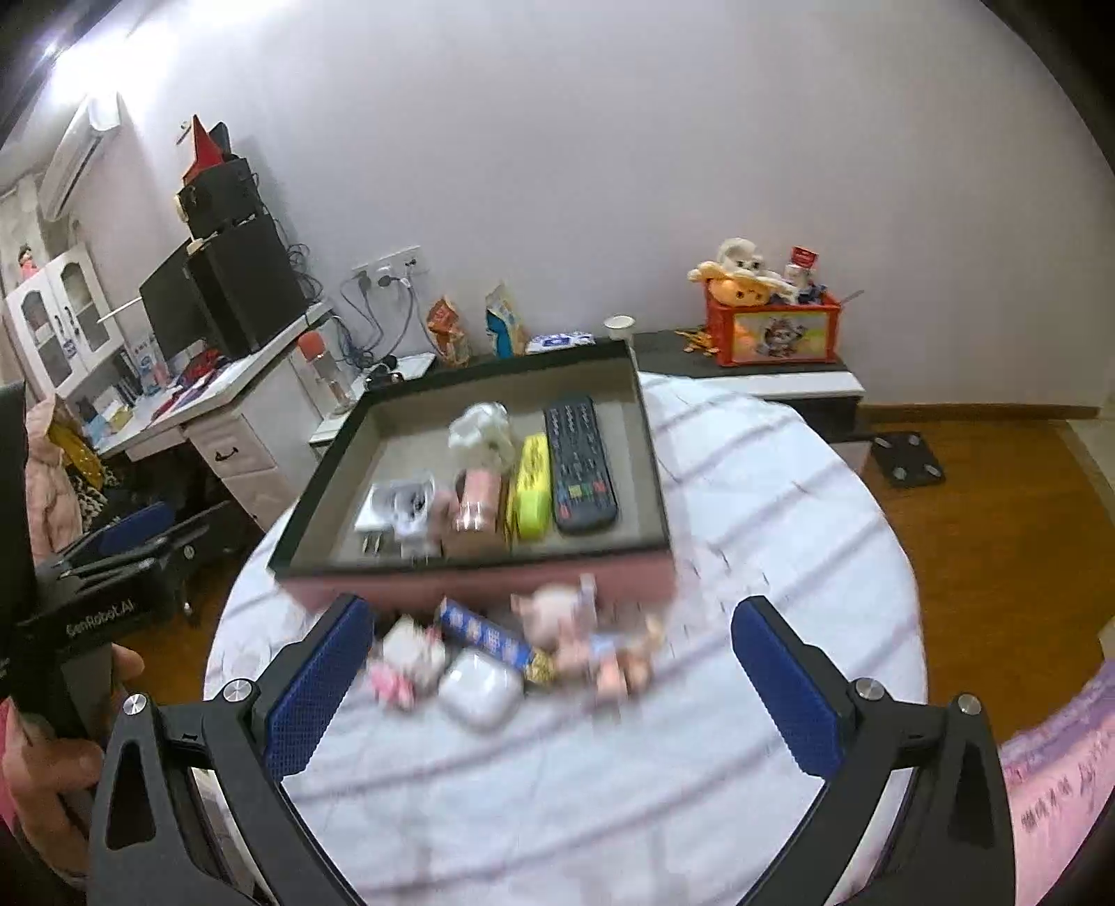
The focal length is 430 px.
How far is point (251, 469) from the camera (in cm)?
97.6
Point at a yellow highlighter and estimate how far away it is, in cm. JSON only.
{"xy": [532, 482], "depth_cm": 32.2}
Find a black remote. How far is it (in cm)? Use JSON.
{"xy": [578, 463], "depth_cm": 32.6}
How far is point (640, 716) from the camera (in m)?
0.20
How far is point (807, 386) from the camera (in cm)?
84.7
